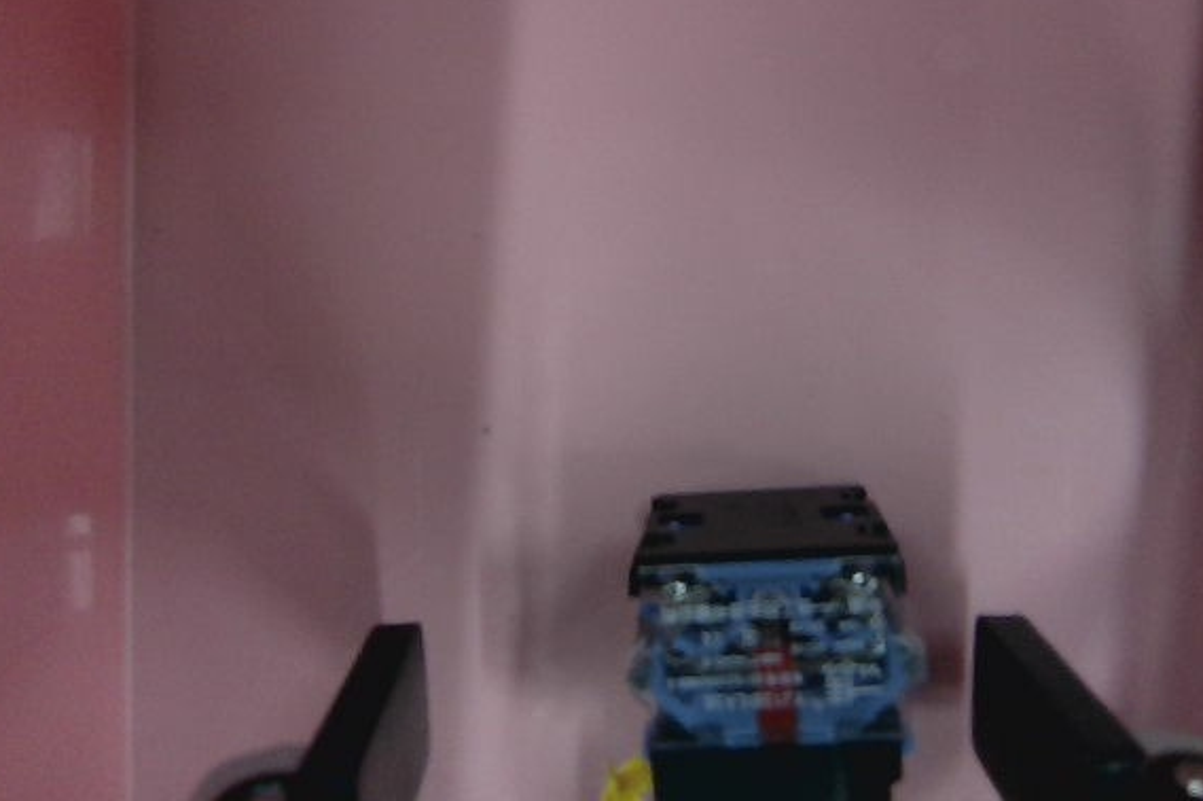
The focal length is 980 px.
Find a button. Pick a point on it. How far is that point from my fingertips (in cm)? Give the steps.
Where the fingertips would meet: at (693, 649), depth ≈ 16.0 cm
Button: at (769, 634), depth ≈ 12.2 cm
Ahead = object depth - fingertip depth = 12.2 - 16.0 = -3.8 cm
Right of the fingertips ≈ 0.6 cm
Down from the fingertips ≈ -1.6 cm
Total distance = sqrt(ahead^2 + right^2 + down^2) = sqrt((-3.8)^2 + 0.6^2 + (-1.6)^2) = 4.2 cm
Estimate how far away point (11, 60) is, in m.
0.129
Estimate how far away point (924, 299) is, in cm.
14.4
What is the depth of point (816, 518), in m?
0.133
